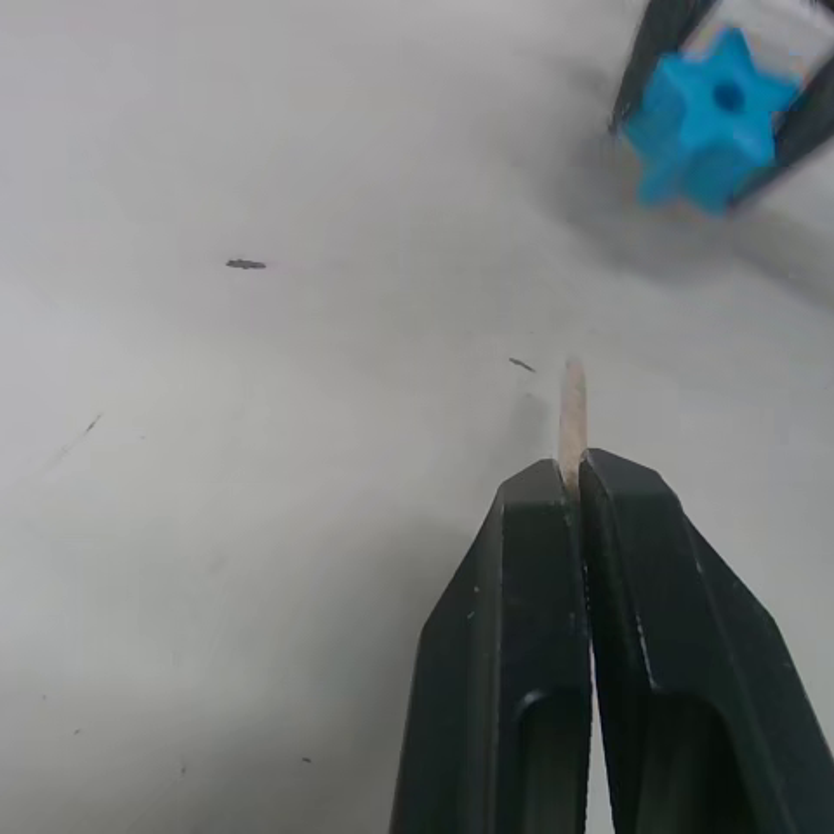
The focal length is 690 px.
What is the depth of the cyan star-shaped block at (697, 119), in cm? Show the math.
Actual span: about 3.2 cm
Opposite edges: (645, 90), (773, 161)
Apparent span = sqrt((773 - 645)^2 + (161 - 90)^2) = 146 px
Distance = focal length * actual span / apparent span = 690 * 3.2 / 146 = 15.1 cm
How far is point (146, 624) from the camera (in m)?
0.102
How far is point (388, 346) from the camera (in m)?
0.146
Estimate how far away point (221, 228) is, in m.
0.151
